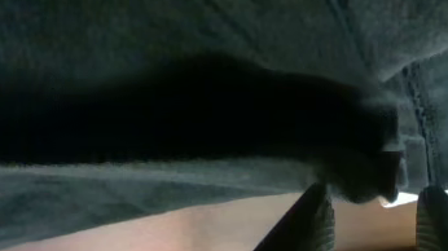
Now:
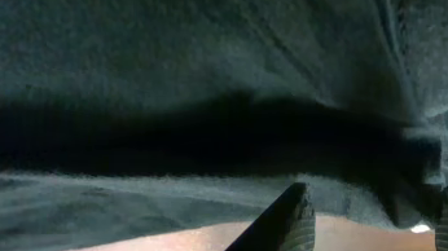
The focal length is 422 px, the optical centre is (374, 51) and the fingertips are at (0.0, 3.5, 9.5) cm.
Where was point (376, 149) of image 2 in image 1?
[332, 119]
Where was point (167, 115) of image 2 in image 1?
[104, 89]
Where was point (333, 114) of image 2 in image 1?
[281, 80]
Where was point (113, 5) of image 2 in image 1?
out of view
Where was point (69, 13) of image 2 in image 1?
out of view
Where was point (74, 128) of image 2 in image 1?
[6, 109]
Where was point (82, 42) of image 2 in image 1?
out of view
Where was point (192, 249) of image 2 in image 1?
[163, 236]
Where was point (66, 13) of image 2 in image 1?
out of view
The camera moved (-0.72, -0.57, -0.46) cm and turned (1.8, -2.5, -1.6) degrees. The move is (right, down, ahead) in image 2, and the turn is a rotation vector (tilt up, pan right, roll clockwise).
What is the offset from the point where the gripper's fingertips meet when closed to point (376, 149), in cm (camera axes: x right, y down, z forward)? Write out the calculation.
In image 1: (332, 119)
Lens distortion: small
With the camera's turn undone = (332, 119) rotated by (-1.8, 2.5, 1.6) degrees = (348, 131)
Disparity in x = 348 − 376 = -28 px
Pixels from centre = 348 − 374 = -26 px
Depth = (focal length × move right − pixels from centre × move ahead) / disparity = (422 × (-0.72) − (-26) × (-0.46)) / (-28) = (-303.84 − 11.96) / (-28) = -315.8 / (-28) = 11.3 cm
Right of the camera = (x − centre x) × depth / focal length = (376 − 374) × 11.3 / 422 = 0.1 cm
Down from the camera = (y − centre y) × depth / focal length = (149 − 51) × 11.3 / 422 = 2.6 cm
Offset = (right, down, depth) − fingertips = (0.1, 2.6, 11.3) − (0.0, 3.5, 9.5) = (0.1, -0.9, 1.8) cm
Between the fingers? no
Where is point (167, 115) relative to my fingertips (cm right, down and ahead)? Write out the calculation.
In image 1: (104, 89)
Lens distortion: small
With the camera's turn undone = (104, 89) rotated by (-1.8, 2.5, 1.6) degrees = (127, 94)
Disparity in x = 127 − 167 = -40 px
Pixels from centre = 127 − 374 = -247 px
Depth = (focal length × move right − pixels from centre × move ahead) / disparity = (422 × (-0.72) − (-247) × (-0.46)) / (-40) = (-303.84 − 113.62) / (-40) = -417.46 / (-40) = 10.4 cm
Right of the camera = (x − centre x) × depth / focal length = (167 − 374) × 10.4 / 422 = -5.1 cm
Down from the camera = (y − centre y) × depth / focal length = (115 − 51) × 10.4 / 422 = 1.6 cm
Offset = (right, down, depth) − fingertips = (-5.1, 1.6, 10.4) − (0.0, 3.5, 9.5) = (-5.1, -1.9, 0.9) cm
Between the fingers? no
